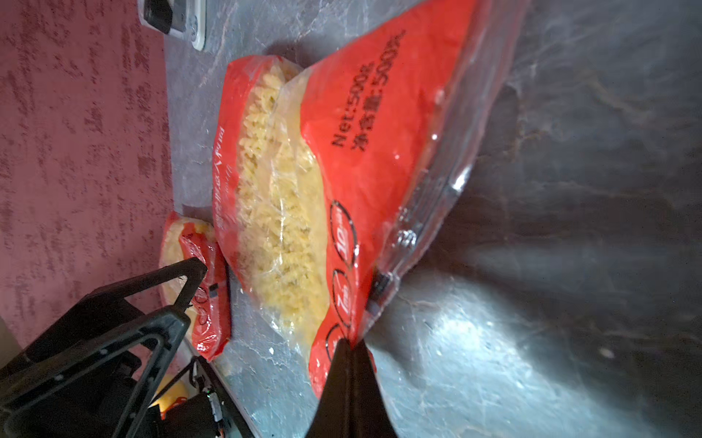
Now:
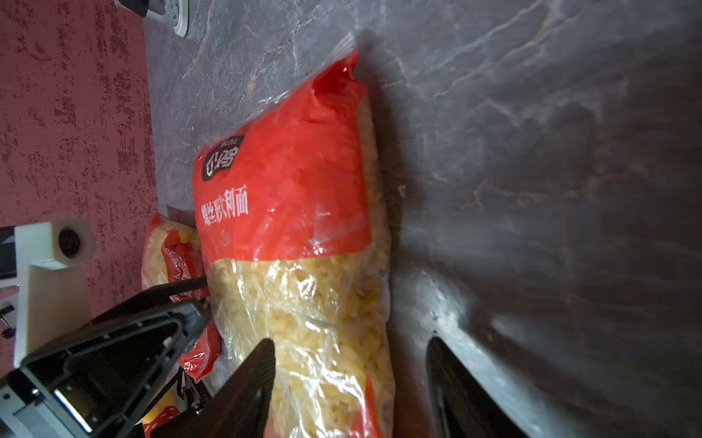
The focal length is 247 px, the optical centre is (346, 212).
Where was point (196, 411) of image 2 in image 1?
[208, 395]
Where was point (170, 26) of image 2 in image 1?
[189, 42]
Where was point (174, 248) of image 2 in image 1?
[191, 237]
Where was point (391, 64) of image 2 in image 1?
hidden
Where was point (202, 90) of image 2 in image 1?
[216, 96]
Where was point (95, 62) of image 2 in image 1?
[120, 76]
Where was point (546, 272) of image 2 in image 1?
[490, 218]
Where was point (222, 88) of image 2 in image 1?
hidden
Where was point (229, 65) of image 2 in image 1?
hidden
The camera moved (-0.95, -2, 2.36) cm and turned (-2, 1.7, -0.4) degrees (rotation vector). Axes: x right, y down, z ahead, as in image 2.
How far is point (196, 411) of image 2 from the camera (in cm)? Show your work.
In image 1: (208, 395)
Lens distortion: small, but non-square pixels can throw off triangulation
Depth ≈ 34.6 cm
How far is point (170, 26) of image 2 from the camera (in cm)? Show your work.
In image 1: (189, 42)
Lens distortion: small, but non-square pixels can throw off triangulation
Depth ≈ 33.8 cm
